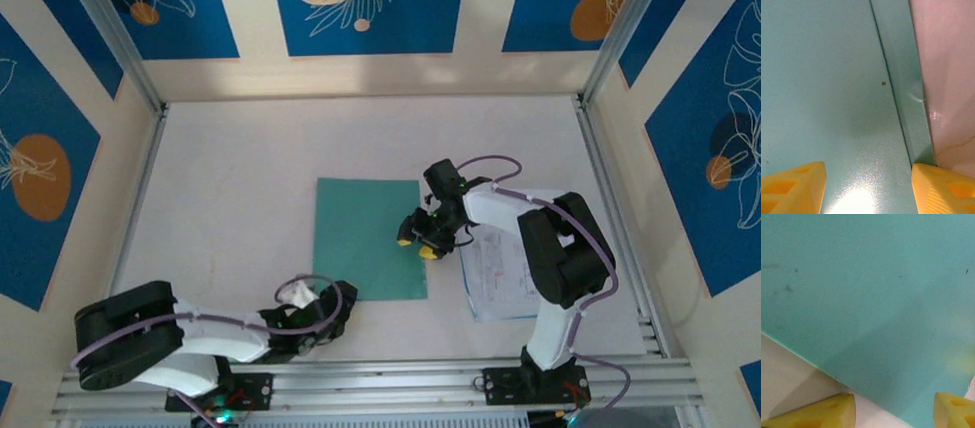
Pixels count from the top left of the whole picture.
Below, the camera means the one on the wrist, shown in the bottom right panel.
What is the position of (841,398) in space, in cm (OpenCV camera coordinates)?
(-1.0, 3.1, 8.6)

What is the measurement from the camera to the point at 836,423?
68mm

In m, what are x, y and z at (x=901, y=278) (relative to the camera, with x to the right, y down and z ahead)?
(0.015, -0.019, 0.096)

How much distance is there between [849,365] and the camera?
8.6cm

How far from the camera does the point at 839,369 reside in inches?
3.27

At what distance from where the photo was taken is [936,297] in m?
0.125

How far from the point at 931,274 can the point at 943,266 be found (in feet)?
0.046

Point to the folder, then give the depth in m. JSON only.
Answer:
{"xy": [869, 291], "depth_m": 0.084}

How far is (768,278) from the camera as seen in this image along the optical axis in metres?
0.059

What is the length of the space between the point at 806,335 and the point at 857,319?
0.021 metres

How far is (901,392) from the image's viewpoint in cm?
12.4

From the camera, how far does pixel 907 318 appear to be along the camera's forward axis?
4.25 inches

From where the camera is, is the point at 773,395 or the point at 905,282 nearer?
the point at 773,395

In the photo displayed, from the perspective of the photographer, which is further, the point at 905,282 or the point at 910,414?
the point at 910,414

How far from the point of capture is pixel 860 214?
7.4 cm

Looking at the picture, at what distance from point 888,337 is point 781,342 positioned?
4.9 cm

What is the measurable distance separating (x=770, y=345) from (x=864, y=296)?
0.036 meters

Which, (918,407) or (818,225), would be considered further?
(918,407)
